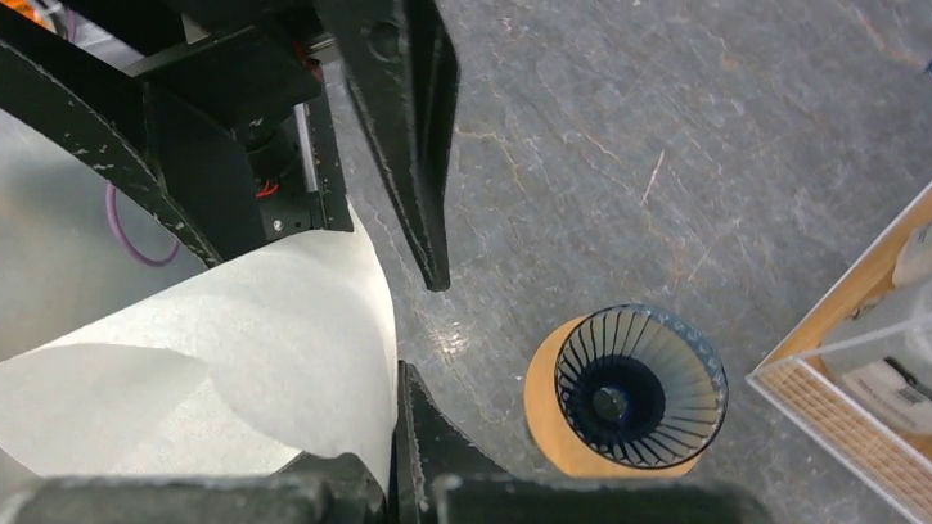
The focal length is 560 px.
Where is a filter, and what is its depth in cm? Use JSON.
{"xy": [629, 416], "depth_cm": 37.5}
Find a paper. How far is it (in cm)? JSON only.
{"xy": [232, 375], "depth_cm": 10.0}
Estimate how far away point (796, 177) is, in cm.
54.5
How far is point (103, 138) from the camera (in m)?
0.145
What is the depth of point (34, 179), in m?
0.662
